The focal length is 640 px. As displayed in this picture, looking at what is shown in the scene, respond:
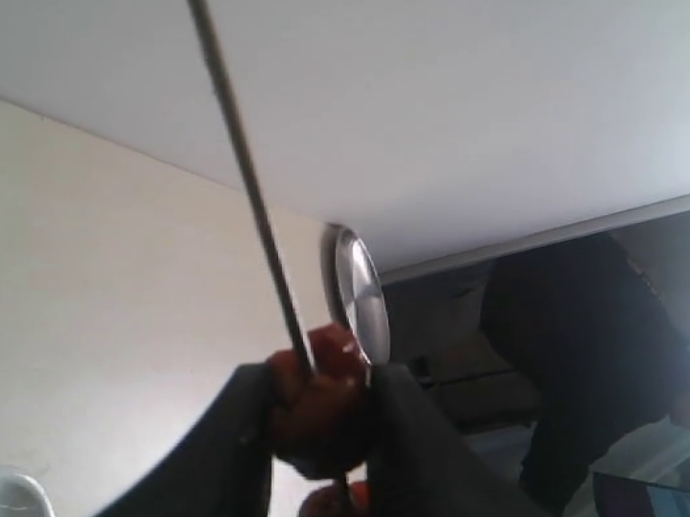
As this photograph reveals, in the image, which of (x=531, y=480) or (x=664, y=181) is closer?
(x=664, y=181)

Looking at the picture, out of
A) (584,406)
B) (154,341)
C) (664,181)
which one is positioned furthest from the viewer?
(584,406)

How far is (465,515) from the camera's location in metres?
0.073

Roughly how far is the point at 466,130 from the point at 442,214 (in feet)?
1.262

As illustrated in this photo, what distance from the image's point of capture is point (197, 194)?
0.540 metres

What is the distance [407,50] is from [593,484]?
6.537 feet

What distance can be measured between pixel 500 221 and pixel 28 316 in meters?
0.943

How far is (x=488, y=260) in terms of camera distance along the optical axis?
158.9 cm

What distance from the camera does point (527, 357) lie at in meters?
1.627

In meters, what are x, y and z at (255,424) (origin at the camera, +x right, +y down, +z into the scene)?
(-0.014, 0.026, 0.101)

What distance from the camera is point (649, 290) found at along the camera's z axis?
161.8cm

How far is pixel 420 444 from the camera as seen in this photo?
8.9 cm

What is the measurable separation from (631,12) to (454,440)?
0.431 m

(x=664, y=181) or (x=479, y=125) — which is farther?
(x=664, y=181)

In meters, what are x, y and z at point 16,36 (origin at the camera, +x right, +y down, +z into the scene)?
(-0.156, -0.106, 0.301)

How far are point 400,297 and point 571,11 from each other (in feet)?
4.171

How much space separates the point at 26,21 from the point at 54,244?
0.410 feet

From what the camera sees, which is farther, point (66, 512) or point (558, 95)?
point (558, 95)

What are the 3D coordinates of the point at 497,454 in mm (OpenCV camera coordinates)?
(516, 664, 2247)

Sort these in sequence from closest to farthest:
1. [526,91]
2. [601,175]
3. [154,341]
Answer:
[154,341] < [526,91] < [601,175]

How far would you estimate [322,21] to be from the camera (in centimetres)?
35.3

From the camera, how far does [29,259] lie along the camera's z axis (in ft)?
1.125

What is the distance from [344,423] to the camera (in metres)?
0.111
